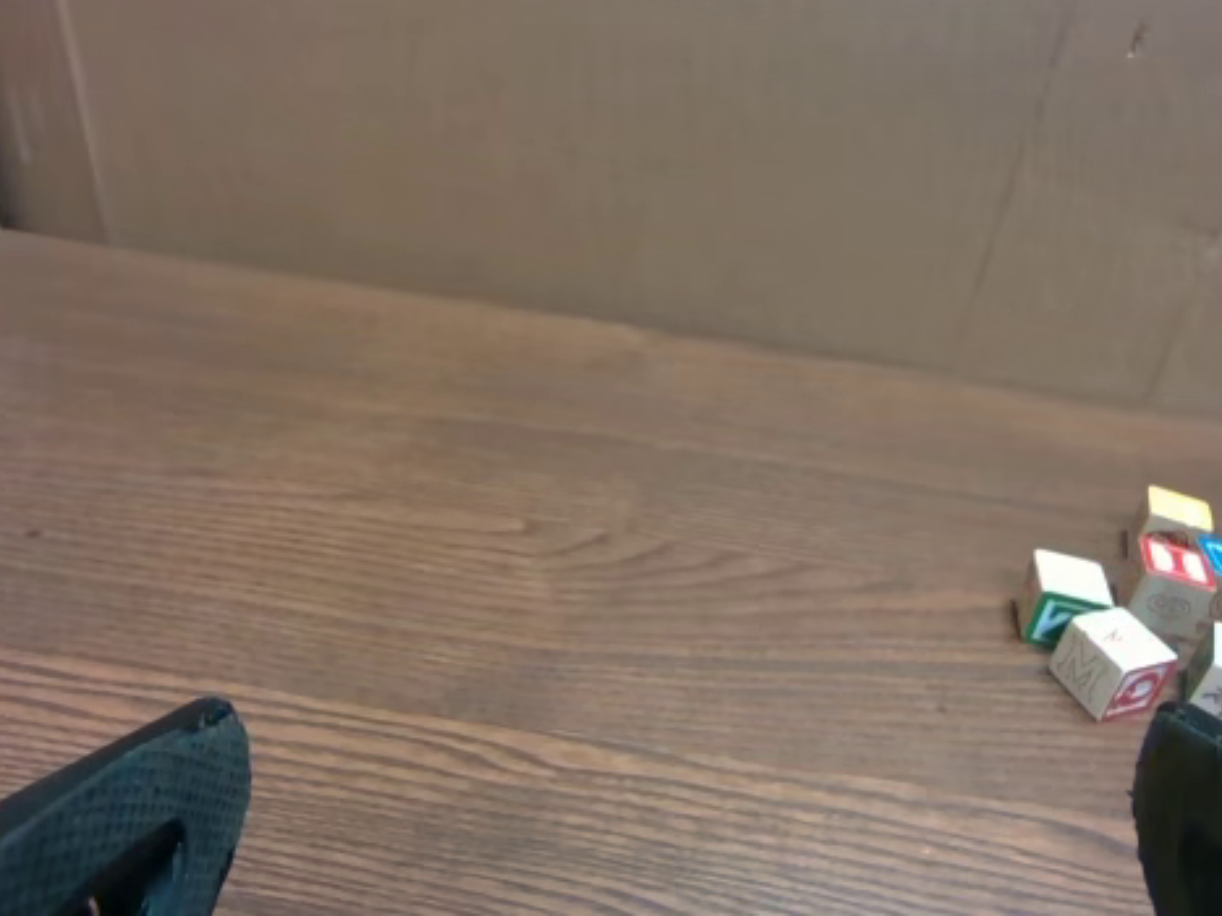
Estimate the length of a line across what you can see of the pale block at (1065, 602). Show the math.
Physical size ~ 4.2 cm
Edges: (1051, 648), (1079, 558)
Size in the image = sqrt((1079 - 1051)**2 + (648 - 558)**2) = 94 px
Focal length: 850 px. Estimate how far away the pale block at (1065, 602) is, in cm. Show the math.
Distance from the camera = focal length * physical size / size in the image = 850 * 4.2 / 94 = 38.0 cm
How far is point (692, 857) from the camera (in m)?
0.27
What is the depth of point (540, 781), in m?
0.28
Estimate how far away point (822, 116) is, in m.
0.54
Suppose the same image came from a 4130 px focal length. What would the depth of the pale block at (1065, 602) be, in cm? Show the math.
Distance from the camera = focal length * physical size / size in the image = 4130 * 4.2 / 94 = 184.5 cm
